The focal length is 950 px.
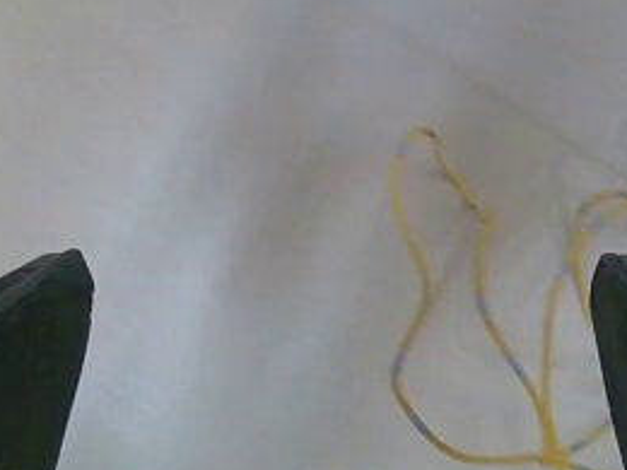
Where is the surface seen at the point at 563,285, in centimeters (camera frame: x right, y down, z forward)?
(6.4, 1.3, 24.0)

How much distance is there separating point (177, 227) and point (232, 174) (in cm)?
2.0

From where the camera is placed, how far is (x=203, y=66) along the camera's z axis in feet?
0.786

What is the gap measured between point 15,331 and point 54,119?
0.430 ft

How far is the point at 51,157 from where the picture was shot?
0.810 feet

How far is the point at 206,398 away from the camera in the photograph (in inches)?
9.97

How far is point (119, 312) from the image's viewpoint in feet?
0.826

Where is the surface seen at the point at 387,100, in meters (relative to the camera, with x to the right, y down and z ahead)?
(0.019, -0.034, 0.237)

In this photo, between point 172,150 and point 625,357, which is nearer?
point 625,357

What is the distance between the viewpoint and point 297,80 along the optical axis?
0.238 metres

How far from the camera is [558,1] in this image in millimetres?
229

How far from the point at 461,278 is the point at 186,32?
0.308 ft

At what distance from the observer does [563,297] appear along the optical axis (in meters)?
0.240

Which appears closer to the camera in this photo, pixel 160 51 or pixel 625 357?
pixel 625 357

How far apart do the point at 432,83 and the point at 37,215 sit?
0.108m

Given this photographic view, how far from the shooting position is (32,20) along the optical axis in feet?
0.794

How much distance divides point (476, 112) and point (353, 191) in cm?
3.7

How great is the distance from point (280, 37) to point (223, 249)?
56 mm

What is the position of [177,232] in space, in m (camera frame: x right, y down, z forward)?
(-0.035, -0.001, 0.247)

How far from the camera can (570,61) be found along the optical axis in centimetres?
23.1
